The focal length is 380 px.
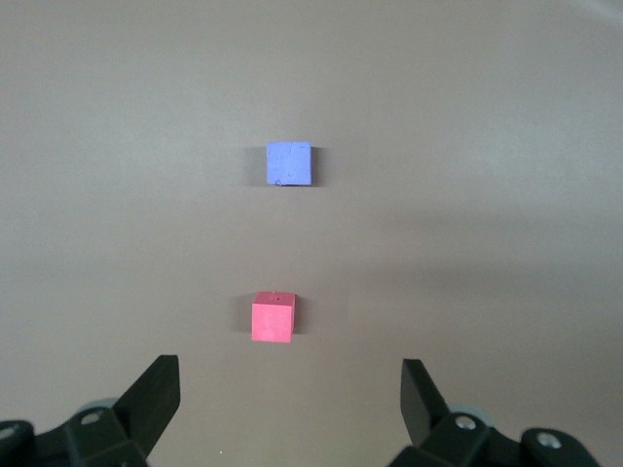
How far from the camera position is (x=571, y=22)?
548 millimetres

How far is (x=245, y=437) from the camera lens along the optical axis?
66.4 cm

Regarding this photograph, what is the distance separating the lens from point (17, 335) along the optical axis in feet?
2.106

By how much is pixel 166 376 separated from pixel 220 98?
0.519 meters

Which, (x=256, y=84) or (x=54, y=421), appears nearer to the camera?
(x=256, y=84)

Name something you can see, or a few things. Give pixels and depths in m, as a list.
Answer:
- pinkish-red cube (274, 317): 0.568 m
- purple cube (291, 162): 0.532 m

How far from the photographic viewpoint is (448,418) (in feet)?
0.346

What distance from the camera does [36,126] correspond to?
58.8 centimetres

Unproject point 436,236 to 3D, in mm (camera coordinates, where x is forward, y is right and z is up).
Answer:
(601, 195, 1)

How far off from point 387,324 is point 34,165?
0.626 meters

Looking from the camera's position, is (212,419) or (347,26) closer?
(347,26)

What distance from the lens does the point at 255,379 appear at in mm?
647

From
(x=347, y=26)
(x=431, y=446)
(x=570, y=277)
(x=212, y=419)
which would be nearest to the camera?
(x=431, y=446)

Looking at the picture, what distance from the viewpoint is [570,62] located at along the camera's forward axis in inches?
21.90

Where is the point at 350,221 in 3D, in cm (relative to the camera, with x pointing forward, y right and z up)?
(60.1, 5.8, 2.6)

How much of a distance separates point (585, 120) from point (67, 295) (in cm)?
87.5

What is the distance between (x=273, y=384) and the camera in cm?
64.7

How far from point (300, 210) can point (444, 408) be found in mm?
497
